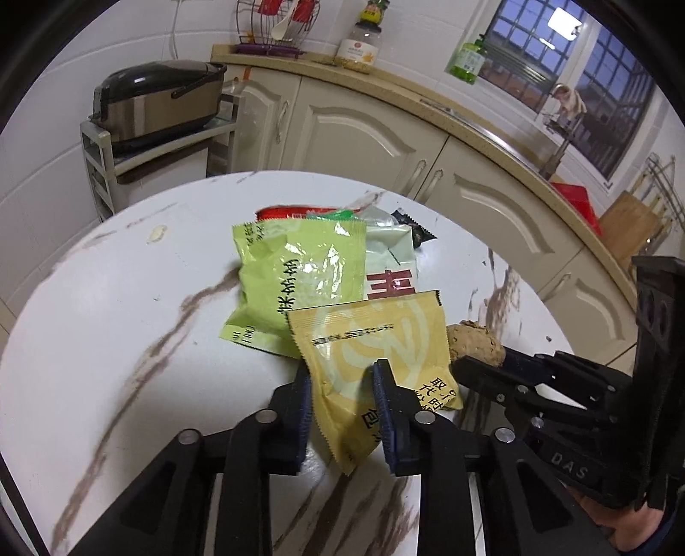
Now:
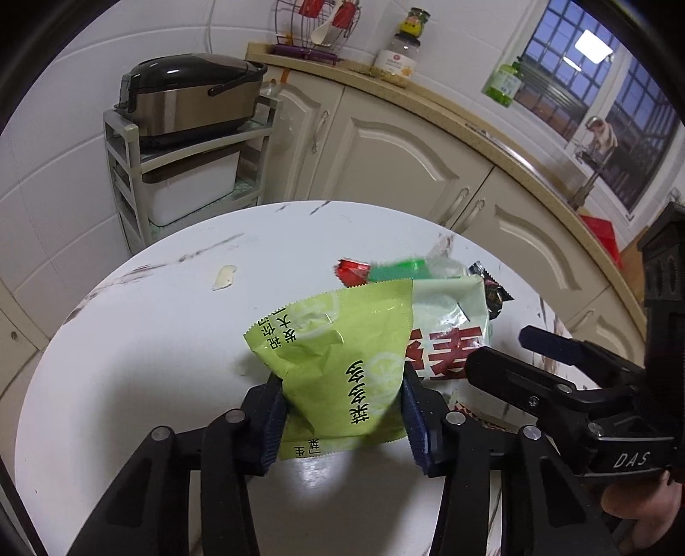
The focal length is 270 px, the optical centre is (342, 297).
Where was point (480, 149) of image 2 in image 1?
[433, 120]
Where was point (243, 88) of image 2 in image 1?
[205, 88]
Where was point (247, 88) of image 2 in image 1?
[210, 88]
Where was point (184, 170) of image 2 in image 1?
[156, 169]
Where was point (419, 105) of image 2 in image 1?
[371, 86]
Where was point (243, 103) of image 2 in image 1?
[209, 102]
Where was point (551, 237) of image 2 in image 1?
[514, 200]
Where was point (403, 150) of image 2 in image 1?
[359, 130]
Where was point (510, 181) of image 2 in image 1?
[466, 149]
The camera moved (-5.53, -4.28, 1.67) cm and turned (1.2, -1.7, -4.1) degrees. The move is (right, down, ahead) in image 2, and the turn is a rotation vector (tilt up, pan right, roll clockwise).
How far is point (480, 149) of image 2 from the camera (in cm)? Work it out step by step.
Same point in image 1: (433, 120)
Lens distortion: too large to triangulate
Depth ~ 44.8 cm
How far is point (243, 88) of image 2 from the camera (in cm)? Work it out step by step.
Same point in image 1: (205, 88)
Lens distortion: too large to triangulate
Depth ~ 42.7 cm
